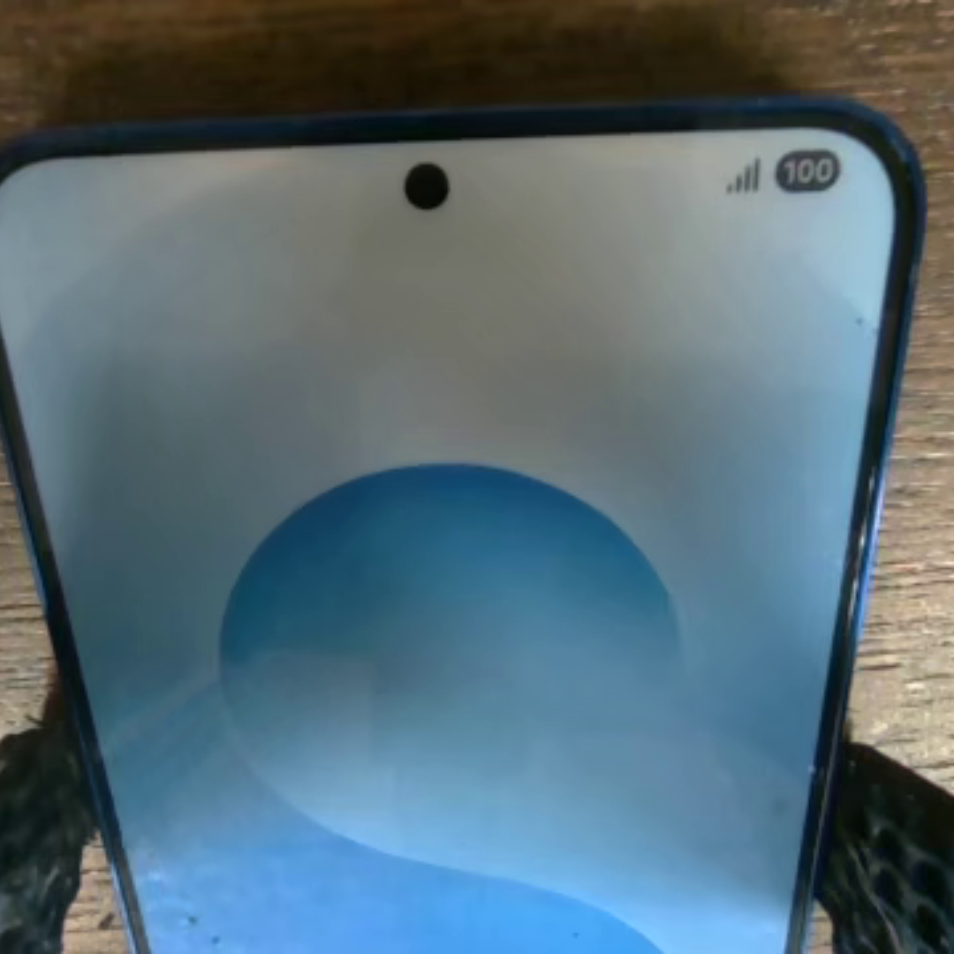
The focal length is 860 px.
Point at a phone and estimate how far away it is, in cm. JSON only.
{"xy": [446, 369], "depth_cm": 7.1}
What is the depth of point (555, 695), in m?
0.082
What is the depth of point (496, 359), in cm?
7.0
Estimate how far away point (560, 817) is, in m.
0.088
